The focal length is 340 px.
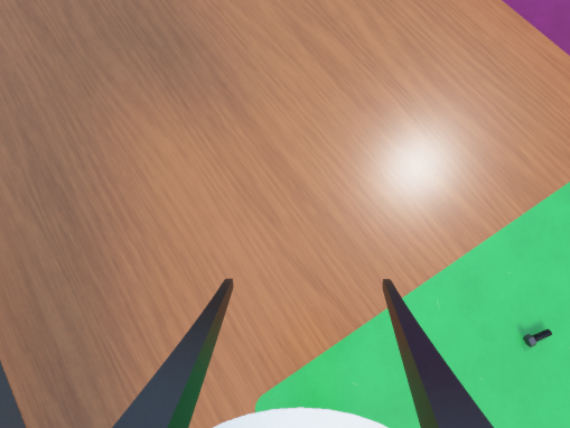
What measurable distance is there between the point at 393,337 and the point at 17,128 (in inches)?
18.75

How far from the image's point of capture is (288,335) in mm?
332

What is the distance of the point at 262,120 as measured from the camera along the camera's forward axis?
399 millimetres

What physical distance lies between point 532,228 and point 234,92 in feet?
1.188

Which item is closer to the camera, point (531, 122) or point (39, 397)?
point (39, 397)

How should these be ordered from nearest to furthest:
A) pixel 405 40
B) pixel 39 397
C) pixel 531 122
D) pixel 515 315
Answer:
1. pixel 515 315
2. pixel 39 397
3. pixel 531 122
4. pixel 405 40

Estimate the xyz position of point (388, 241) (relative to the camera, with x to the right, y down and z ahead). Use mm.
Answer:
(106, 28, 347)

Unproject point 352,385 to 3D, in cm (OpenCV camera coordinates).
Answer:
(6.1, 15.4, 31.4)

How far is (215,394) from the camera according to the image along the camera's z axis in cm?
32.4

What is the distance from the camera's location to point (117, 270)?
36.5 centimetres

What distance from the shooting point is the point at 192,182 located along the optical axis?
15.16 inches

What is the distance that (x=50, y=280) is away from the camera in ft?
1.208

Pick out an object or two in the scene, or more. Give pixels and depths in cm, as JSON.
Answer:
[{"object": "bolt", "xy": [536, 337], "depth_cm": 30.3}]

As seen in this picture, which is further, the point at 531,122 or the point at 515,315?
the point at 531,122

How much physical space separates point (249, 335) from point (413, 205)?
21.0 cm

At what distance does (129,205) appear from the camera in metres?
0.384

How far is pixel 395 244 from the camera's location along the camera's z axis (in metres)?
0.345

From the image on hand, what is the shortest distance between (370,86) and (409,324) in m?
0.338
